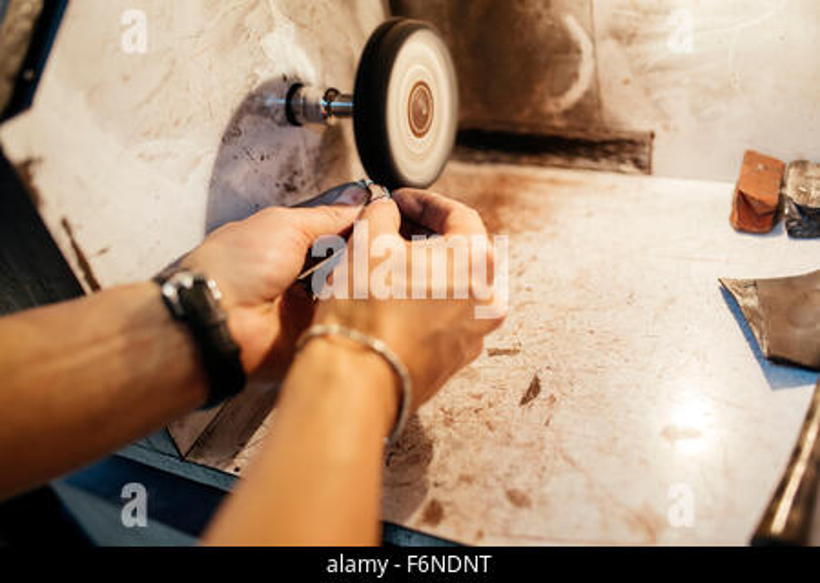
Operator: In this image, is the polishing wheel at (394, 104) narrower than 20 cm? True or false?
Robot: true
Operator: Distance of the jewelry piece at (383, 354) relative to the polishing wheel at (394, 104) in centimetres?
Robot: around 19.6 cm
